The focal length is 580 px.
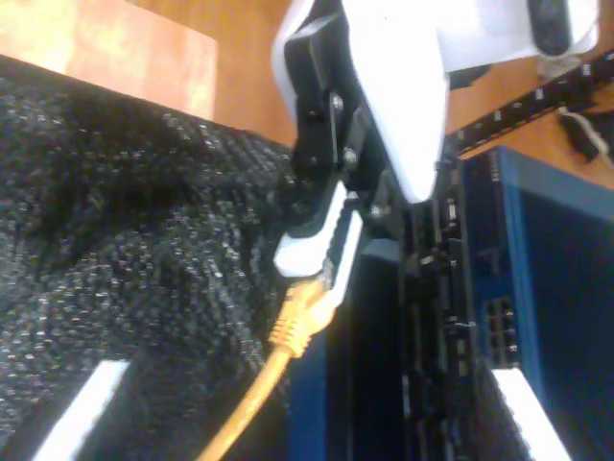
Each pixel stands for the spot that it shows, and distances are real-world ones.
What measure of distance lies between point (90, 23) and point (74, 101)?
0.19m

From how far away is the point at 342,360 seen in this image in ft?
2.18

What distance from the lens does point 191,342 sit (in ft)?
1.79

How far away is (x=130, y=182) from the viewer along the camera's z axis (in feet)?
1.79

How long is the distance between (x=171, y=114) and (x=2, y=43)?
0.627 feet

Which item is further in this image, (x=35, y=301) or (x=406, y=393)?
(x=406, y=393)

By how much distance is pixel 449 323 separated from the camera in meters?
0.54

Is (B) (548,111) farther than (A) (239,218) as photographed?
No

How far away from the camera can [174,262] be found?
0.55 metres

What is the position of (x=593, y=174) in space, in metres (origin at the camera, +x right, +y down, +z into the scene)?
(1.578, -0.306, 3.330)

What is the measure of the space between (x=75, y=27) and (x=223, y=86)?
120.8cm

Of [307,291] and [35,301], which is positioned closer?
[307,291]

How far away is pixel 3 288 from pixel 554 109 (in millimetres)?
494

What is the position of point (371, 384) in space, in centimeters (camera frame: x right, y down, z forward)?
(6.2, 16.9, 63.5)

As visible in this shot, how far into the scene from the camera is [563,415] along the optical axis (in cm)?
49.7

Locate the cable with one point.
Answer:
(287, 327)

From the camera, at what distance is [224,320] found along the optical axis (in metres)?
0.57

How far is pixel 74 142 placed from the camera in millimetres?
521
